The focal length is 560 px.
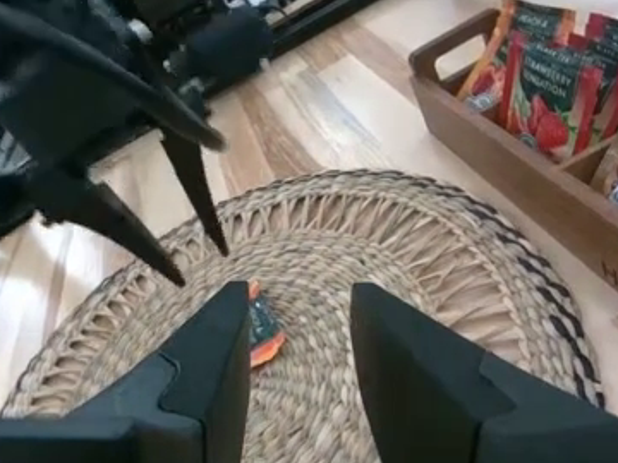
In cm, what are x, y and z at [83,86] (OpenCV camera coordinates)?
(-8.5, -5.4, 19.9)

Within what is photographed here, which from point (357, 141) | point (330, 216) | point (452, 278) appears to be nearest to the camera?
point (452, 278)

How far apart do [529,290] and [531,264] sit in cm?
1.7

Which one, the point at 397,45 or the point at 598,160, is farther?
the point at 397,45

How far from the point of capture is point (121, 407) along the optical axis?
0.197ft

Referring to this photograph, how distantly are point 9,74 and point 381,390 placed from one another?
0.593 ft

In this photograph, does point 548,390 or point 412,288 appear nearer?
point 548,390

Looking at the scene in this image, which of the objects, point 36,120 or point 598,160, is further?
point 598,160

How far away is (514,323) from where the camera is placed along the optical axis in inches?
10.83

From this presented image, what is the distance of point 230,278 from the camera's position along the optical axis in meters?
0.39

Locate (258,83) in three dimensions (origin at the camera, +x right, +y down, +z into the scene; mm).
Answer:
(-61, -174, 644)

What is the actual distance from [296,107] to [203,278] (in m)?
0.23

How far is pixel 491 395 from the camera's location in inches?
2.63

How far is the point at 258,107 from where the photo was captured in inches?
23.36

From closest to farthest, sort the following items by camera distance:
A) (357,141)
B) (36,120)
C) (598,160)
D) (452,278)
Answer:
(36,120), (598,160), (452,278), (357,141)

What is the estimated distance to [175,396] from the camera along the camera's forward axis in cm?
6.3

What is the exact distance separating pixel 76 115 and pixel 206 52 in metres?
0.07

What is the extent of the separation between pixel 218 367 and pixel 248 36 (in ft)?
0.71

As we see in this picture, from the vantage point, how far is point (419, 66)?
39.3 cm

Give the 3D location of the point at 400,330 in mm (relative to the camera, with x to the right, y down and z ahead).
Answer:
(13, 15, 85)

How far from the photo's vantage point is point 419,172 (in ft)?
1.30

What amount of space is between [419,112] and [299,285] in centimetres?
18.7

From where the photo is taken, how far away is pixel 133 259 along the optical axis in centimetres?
46.5
